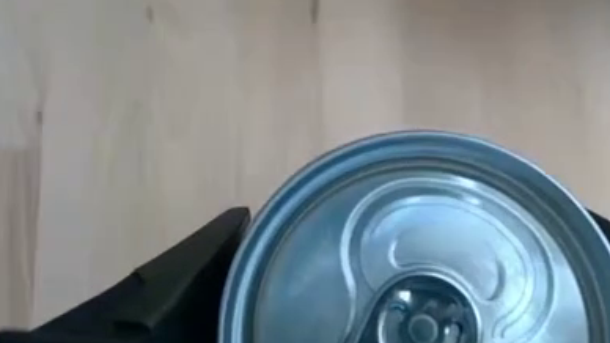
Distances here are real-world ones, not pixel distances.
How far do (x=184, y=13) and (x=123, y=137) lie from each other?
7.4 centimetres

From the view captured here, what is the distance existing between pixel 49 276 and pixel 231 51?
0.468ft

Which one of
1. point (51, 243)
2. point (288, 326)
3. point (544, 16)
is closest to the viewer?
point (288, 326)

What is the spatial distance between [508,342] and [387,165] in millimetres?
34

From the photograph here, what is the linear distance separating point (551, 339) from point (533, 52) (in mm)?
263

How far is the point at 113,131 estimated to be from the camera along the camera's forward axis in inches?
10.69

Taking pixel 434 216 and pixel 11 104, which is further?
pixel 11 104

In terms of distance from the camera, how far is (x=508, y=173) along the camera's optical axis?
0.269 ft

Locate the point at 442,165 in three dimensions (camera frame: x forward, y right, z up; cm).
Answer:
(8.3, 2.3, 0.1)

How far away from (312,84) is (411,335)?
0.715ft

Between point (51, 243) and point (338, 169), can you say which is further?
point (51, 243)

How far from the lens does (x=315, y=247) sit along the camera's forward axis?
0.083 m

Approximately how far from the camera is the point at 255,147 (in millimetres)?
276

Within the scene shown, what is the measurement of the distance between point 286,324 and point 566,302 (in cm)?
4.5

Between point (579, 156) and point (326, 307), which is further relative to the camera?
point (579, 156)

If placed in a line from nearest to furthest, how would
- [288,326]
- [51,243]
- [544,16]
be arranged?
1. [288,326]
2. [51,243]
3. [544,16]

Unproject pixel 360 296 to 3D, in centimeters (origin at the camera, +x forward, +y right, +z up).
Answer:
(8.1, 0.9, -2.0)

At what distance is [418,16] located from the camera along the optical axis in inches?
11.57

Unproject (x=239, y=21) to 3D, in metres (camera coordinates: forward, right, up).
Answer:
(0.284, -0.035, 0.083)

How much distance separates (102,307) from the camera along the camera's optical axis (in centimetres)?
7.1

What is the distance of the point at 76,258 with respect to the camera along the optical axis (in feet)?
0.861

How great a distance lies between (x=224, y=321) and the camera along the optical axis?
0.264ft

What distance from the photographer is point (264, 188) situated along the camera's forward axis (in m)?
0.273
